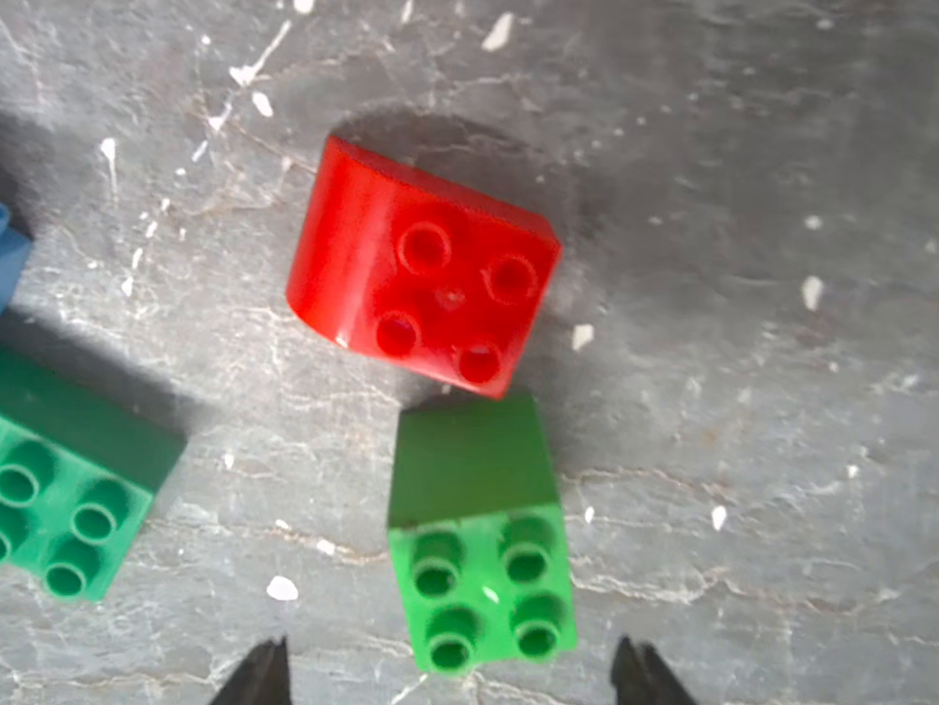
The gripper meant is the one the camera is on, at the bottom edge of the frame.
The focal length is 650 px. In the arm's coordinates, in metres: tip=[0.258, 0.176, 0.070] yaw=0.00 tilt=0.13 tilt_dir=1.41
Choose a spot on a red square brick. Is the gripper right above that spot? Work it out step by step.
Red square brick: pixel (426, 268)
Where the gripper would land: (464, 564)
Offset right in the picture ≈ -0.006 m
Offset up in the picture ≈ 0.047 m
Picture right, in the arm's axes = (cos(yaw), sin(yaw)) = (cos(0.00), sin(0.00)) = (1.000, 0.000)
Picture up, in the arm's axes = (-sin(yaw), cos(yaw)) = (0.000, 1.000)
Move = offset right * picture right + offset up * picture up = -0.006 * (1.000, 0.000) + 0.047 * (0.000, 1.000) = (-0.006, 0.047) m
Target = tip + move = (0.258, 0.176) + (-0.006, 0.047) = (0.252, 0.223) m
Length of the move = sqrt((-0.006)^2 + 0.047^2) = 0.047 m
Lined up (within 0.02 m)? 0.047 >= 0.02, so no
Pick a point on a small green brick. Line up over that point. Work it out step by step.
Small green brick: pixel (481, 555)
Where the gripper would land: (464, 564)
Offset right in the picture ≈ 0.003 m
Offset up in the picture ≈ 0.000 m
Picture right, in the arm's axes = (cos(yaw), sin(yaw)) = (cos(0.00), sin(0.00)) = (1.000, 0.000)
Picture up, in the arm's axes = (-sin(yaw), cos(yaw)) = (0.000, 1.000)
Move = offset right * picture right + offset up * picture up = 0.003 * (1.000, 0.000) + 0.000 * (0.000, 1.000) = (0.003, 0.000) m
Target = tip + move = (0.258, 0.176) + (0.003, 0.000) = (0.261, 0.176) m
Length of the move = sqrt(0.003^2 + 0.000^2) = 0.003 m
Lined up to begin with (within 0.02 m)? 0.003 < 0.02, so yes
